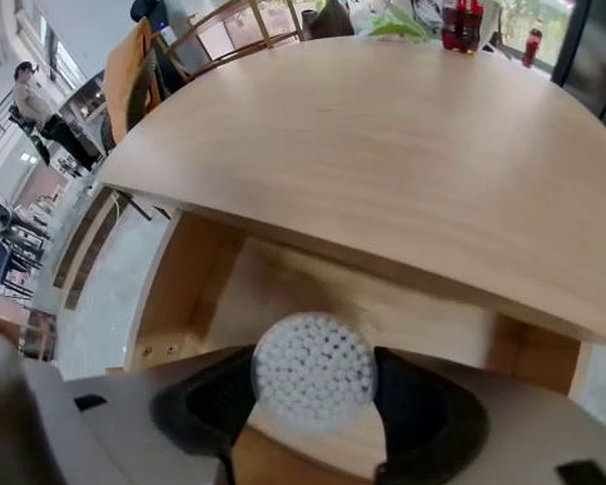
the white bristly ball @ column 313, row 367 camera depth: 7.5 cm.
foreground pick, the point at column 220, row 357 vs the open drawer @ column 184, row 293: The point at column 220, row 357.
the point at column 160, row 144 depth: 18.2 cm.
depth order the point at column 222, row 118 vs the point at column 228, row 272 - farther: The point at column 228, row 272.
